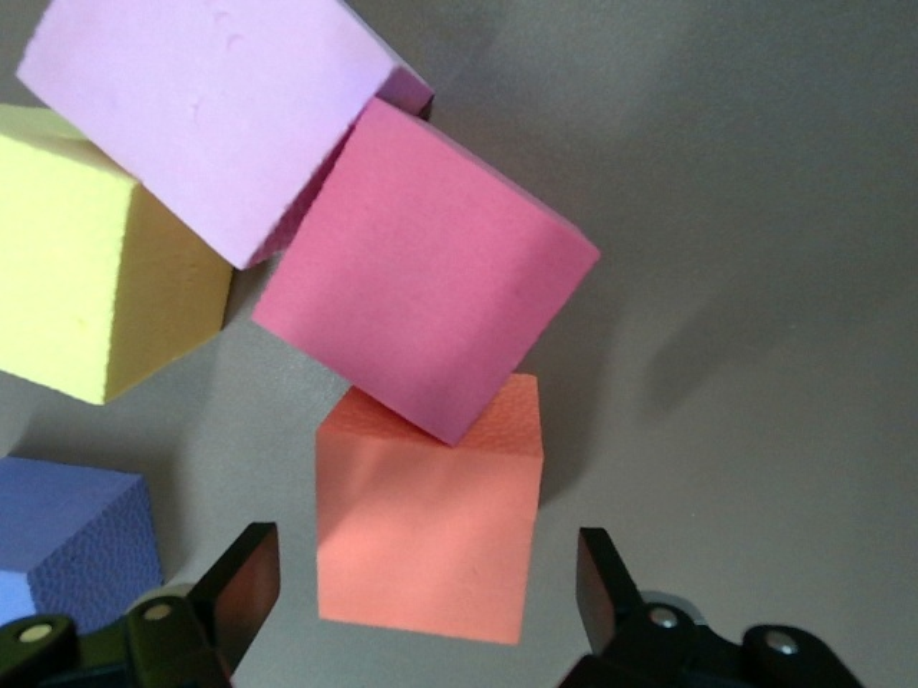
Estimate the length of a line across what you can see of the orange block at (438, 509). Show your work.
Real size ≈ 5.9 cm
Edge pixels: (317, 509), (537, 509)
Size in the image = 537 - 317 = 220 px
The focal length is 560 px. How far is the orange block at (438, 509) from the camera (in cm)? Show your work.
Depth = focal length * real size / size in the image = 560 * 5.9 / 220 = 15.0 cm
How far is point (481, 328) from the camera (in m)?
0.130
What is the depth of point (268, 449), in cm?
21.7
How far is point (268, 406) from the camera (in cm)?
21.1
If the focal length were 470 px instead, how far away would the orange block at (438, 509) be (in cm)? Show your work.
Depth = focal length * real size / size in the image = 470 * 5.9 / 220 = 12.6 cm
